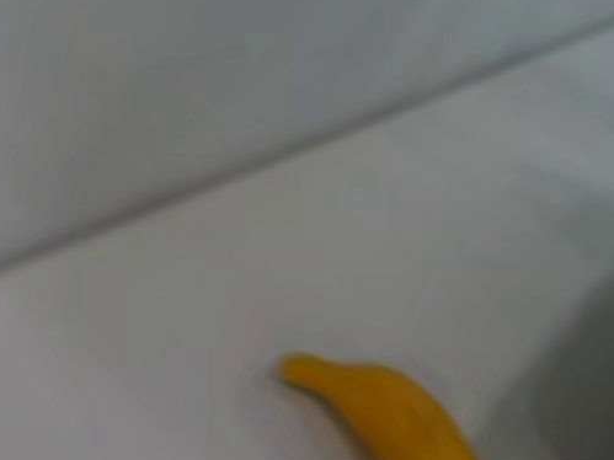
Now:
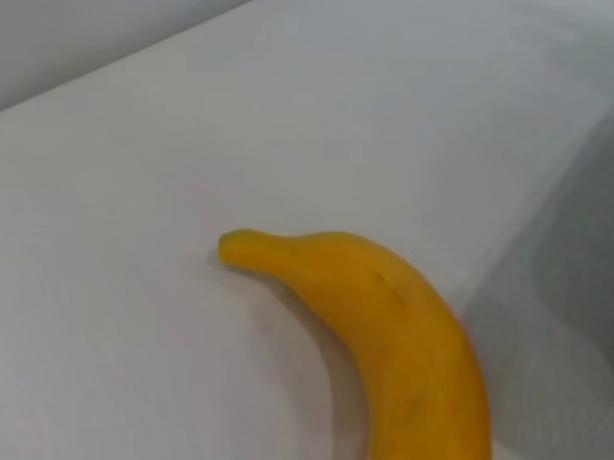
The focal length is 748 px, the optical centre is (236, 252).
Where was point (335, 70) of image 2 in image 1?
[369, 211]
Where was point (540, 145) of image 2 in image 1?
[539, 296]
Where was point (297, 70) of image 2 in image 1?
[337, 208]
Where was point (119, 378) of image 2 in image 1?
out of view
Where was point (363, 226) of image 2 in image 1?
[389, 356]
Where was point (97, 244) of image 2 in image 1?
[168, 351]
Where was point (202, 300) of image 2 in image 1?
[253, 409]
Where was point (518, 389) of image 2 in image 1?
out of view
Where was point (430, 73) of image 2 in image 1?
[449, 220]
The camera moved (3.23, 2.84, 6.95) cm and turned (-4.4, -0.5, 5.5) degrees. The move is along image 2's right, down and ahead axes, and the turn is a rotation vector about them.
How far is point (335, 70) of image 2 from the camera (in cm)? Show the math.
Same point in image 1: (369, 211)
Lens distortion: small
Without the rotation = (369, 211) rotated by (4.4, 0.5, -5.5) degrees = (369, 140)
Parallax in y = 140 − 70 = 70 px
Pixels from centre = 140 − 252 = -112 px
Depth = (focal length × move down − pixels from centre × move ahead) ÷ parallax = (748 × 2.84 − (-112) × 6.95) ÷ 70 = (2124.32 − (-778.4)) ÷ 70 = 2902.72 ÷ 70 = 41.5 cm
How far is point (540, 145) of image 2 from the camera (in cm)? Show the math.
Same point in image 1: (539, 296)
Lens distortion: small
Without the rotation = (539, 296) rotated by (4.4, 0.5, -5.5) degrees = (547, 209)
Parallax in y = 209 − 145 = 64 px
Pixels from centre = 209 − 252 = -43 px
Depth = (focal length × move down − pixels from centre × move ahead) ÷ parallax = (748 × 2.84 − (-43) × 6.95) ÷ 64 = (2124.32 − (-298.85)) ÷ 64 = 2423.17 ÷ 64 = 37.9 cm
